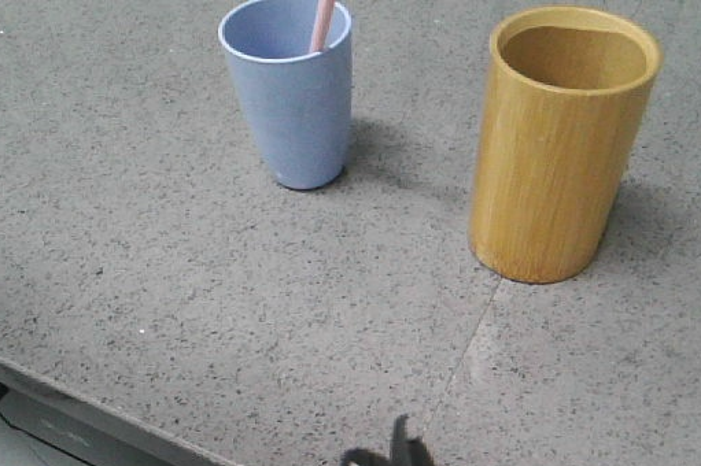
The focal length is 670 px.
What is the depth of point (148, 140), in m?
0.51
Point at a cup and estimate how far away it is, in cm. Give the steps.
Location: (291, 89)
Edge pixels: (236, 94), (350, 94)
Span in the image = 350 - 236 = 114 px
Real span: about 6.9 cm
Depth = focal length * real span / span in the image = 670 * 6.9 / 114 = 40.6 cm
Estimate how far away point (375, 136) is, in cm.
50.3
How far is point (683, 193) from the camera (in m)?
0.45
